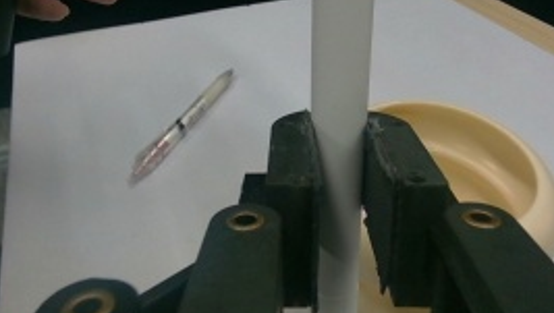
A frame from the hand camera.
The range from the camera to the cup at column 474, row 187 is 21.4 centimeters.
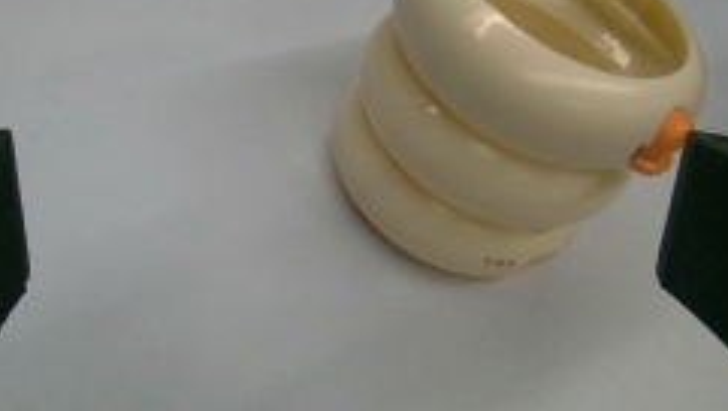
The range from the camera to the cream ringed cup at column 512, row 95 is 18.4 centimeters.
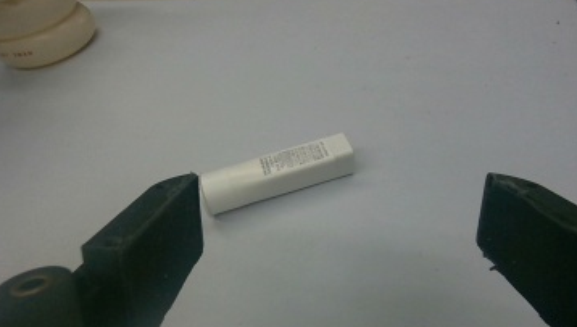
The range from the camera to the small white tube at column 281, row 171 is 19.2 centimeters.
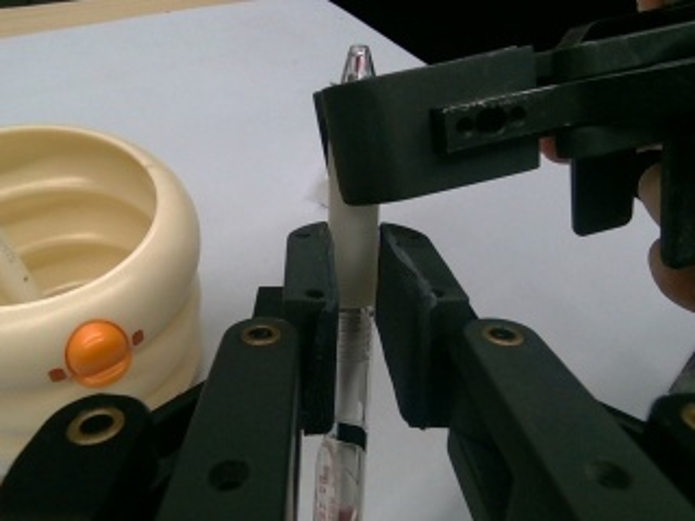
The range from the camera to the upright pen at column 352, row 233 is 9.1 centimeters.
